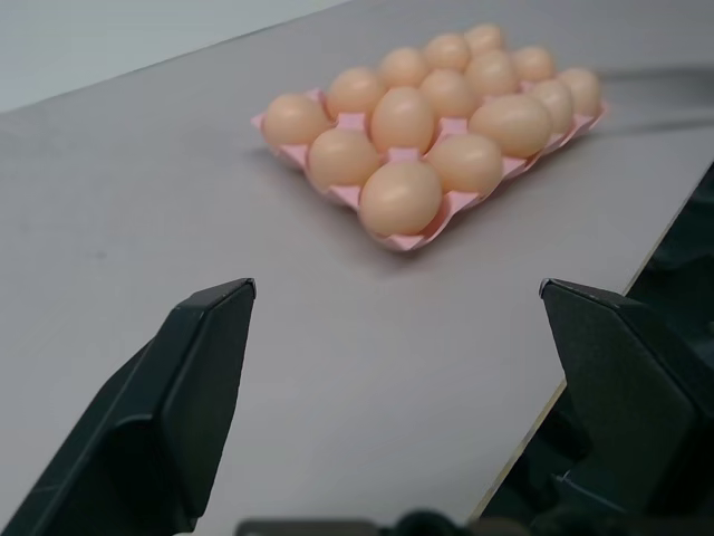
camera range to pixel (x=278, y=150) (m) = 0.255
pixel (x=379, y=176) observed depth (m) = 0.224
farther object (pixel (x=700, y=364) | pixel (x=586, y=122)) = pixel (x=586, y=122)
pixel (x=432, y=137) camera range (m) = 0.262
